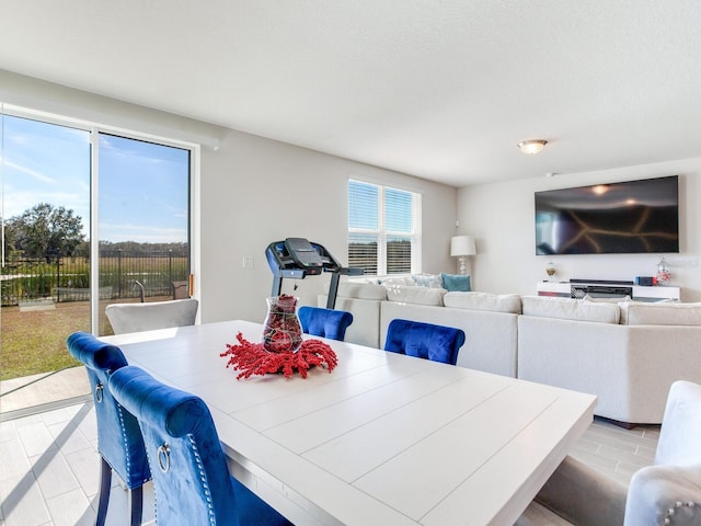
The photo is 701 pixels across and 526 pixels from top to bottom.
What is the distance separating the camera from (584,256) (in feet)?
19.6

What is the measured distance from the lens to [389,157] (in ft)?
16.3

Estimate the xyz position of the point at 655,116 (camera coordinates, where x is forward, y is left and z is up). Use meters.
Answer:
(3.55, -2.81, 1.35)

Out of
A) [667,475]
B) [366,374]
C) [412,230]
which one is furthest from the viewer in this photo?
[412,230]

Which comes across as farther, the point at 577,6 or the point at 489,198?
the point at 489,198

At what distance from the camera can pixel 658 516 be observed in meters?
0.52

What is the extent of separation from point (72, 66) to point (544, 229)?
6.20 m

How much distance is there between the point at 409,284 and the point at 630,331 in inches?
109

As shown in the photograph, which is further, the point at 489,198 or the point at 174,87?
the point at 489,198

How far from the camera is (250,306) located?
13.4ft

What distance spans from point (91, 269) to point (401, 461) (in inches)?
129

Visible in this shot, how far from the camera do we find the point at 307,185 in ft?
15.3

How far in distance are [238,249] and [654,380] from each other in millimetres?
3633

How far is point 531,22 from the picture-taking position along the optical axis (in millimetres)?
2109

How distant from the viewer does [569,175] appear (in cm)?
601

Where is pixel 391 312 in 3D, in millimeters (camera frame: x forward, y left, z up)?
(3709, -395, -480)

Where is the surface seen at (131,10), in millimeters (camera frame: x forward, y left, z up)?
(2018, 1144, 1321)

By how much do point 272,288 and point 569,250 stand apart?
4686 millimetres

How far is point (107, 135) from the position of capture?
329 cm

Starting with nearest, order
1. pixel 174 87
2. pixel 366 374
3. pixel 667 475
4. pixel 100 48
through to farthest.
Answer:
pixel 667 475 < pixel 366 374 < pixel 100 48 < pixel 174 87

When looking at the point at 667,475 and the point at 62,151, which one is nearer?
the point at 667,475

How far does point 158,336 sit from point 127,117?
6.92 feet

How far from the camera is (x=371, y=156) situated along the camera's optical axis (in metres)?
4.93
